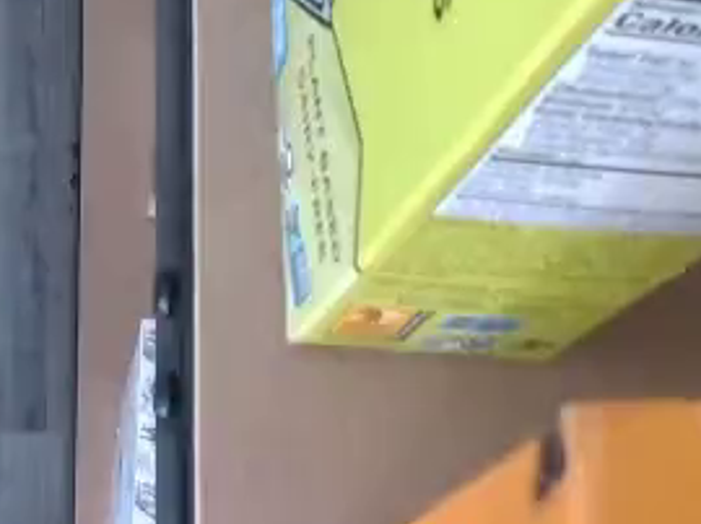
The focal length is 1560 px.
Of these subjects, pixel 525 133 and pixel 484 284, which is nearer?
pixel 525 133

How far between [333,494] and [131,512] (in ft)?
1.55

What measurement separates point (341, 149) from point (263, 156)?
0.05 meters

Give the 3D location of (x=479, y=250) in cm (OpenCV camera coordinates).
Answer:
(1.8, -0.2, 22.2)

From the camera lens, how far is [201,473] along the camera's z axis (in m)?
0.27

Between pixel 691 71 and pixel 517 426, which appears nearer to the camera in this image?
pixel 691 71

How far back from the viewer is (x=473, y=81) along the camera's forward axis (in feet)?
0.60

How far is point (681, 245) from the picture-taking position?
22.0cm

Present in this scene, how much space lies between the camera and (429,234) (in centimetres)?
21.6

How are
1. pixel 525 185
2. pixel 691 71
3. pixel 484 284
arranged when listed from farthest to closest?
pixel 484 284, pixel 525 185, pixel 691 71

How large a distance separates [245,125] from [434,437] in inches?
2.62

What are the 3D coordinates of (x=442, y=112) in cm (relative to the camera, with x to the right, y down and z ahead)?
(1.1, -1.8, 19.4)

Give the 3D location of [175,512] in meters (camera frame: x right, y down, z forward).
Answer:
(-0.034, 0.048, 0.299)

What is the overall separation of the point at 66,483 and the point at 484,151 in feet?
2.65

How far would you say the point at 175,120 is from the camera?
0.32 m

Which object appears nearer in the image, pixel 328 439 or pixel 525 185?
pixel 525 185

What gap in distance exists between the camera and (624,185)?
0.649ft

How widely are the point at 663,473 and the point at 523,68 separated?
6.2cm

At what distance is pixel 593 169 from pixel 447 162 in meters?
0.02

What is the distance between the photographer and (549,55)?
16.5 centimetres

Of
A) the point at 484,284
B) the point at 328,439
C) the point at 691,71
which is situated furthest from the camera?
the point at 328,439

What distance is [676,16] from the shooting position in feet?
0.51

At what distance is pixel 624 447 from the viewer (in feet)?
0.40
